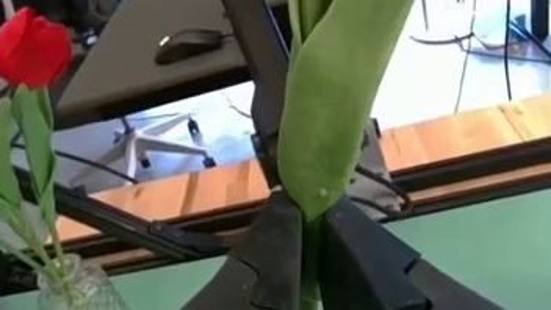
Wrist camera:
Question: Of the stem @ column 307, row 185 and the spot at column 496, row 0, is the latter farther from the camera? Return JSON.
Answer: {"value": true}

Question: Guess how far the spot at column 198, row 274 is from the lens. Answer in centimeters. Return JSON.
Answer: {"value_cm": 51.7}

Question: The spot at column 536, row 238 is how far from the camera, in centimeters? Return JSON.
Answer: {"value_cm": 45.1}

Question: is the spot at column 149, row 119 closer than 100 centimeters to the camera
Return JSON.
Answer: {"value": false}

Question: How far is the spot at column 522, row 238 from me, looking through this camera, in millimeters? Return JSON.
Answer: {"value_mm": 455}

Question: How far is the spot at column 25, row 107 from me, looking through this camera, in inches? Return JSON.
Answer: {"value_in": 11.9}

